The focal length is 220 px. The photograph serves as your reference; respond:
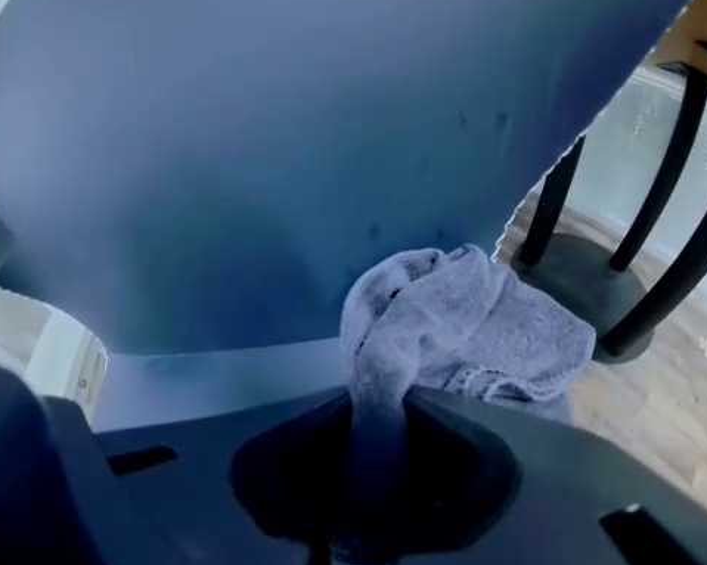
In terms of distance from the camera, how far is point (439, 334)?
4.03 inches

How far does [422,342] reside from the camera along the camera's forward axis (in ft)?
0.33

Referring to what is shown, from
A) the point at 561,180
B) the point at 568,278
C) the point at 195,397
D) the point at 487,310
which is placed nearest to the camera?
the point at 487,310

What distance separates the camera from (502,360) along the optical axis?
9.6 centimetres

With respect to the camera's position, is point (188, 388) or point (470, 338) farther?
point (188, 388)

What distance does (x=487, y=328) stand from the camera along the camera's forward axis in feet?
0.34

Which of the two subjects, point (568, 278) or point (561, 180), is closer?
point (561, 180)

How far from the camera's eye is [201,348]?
5.90 inches

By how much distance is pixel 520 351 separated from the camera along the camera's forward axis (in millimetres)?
96

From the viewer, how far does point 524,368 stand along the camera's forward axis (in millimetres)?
93

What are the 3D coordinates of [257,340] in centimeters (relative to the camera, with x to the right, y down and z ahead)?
(-6.4, 3.8, 14.3)

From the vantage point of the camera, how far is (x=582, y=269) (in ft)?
1.73

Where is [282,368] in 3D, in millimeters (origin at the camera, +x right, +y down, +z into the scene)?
(-45, 54, 137)

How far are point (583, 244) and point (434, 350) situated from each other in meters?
0.98

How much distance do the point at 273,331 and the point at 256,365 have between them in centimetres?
2.8

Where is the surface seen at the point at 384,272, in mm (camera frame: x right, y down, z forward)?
(15, -5, 108)

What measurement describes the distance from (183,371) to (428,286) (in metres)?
0.19

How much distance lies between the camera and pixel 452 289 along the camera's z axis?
4.26 inches

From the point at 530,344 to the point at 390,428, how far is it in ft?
0.28

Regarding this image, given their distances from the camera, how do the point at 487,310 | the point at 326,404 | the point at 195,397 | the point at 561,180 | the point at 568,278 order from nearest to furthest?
the point at 326,404, the point at 487,310, the point at 195,397, the point at 561,180, the point at 568,278

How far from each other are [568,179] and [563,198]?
56 mm

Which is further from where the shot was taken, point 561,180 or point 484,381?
point 561,180

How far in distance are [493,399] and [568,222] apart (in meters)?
1.10
